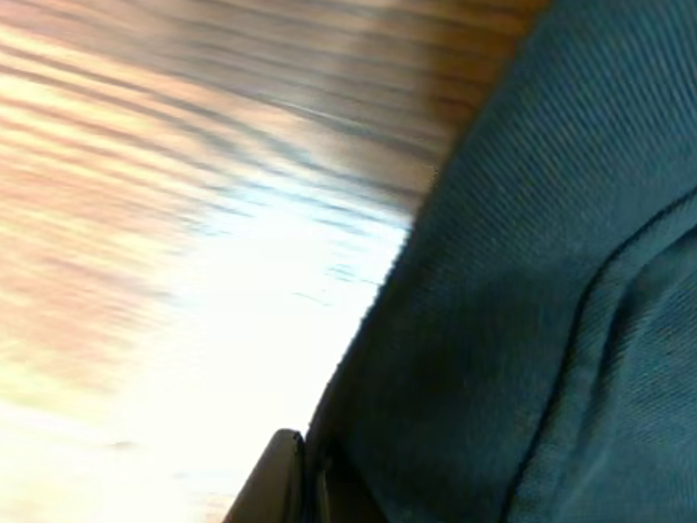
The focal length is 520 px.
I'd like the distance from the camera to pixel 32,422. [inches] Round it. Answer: 9 inches
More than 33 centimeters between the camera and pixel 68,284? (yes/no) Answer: no
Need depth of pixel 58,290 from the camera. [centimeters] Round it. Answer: 18 centimeters
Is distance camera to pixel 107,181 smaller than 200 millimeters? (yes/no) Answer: yes
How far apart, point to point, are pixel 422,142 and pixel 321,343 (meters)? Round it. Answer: 0.08 meters
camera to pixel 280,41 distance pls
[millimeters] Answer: 125 millimeters
